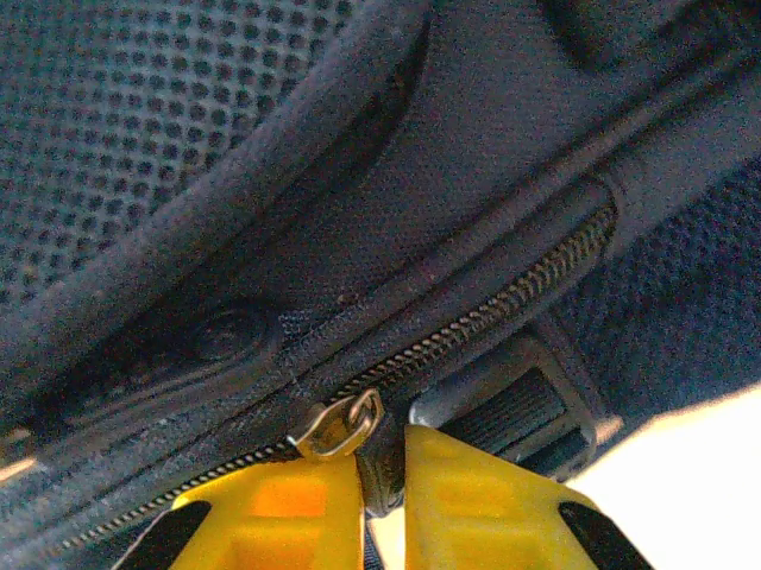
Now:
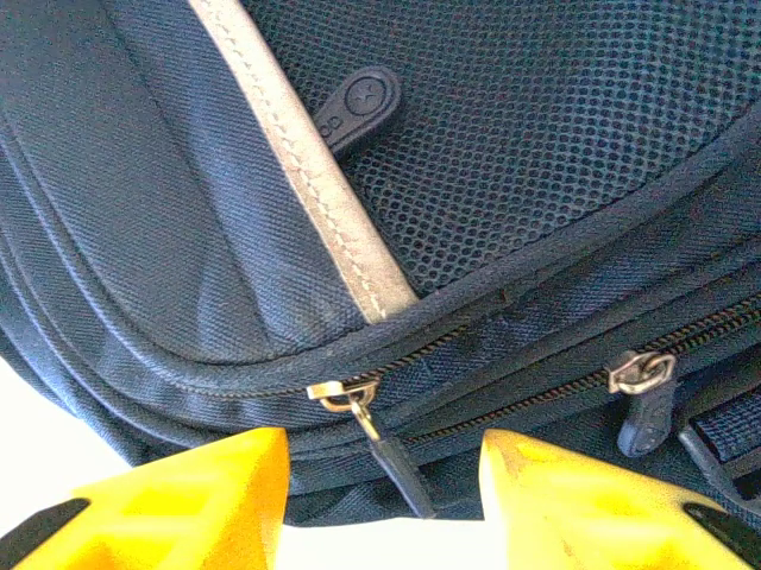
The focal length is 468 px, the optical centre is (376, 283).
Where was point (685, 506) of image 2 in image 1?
on the gripper
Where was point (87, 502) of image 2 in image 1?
on the gripper
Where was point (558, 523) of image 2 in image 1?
on the gripper
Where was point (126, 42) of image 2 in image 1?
out of view
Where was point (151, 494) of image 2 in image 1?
on the gripper
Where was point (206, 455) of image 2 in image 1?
on the gripper
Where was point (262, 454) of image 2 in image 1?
on the gripper
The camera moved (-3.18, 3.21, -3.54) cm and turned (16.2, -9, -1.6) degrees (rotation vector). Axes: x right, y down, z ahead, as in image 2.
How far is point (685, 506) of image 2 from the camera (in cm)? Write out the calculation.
Match in image 1: it moves with the camera, so can't triangulate
Depth by eye: about 6.3 cm
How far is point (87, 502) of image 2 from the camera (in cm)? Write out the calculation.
Match in image 1: it moves with the camera, so can't triangulate
Depth by eye: about 6.3 cm
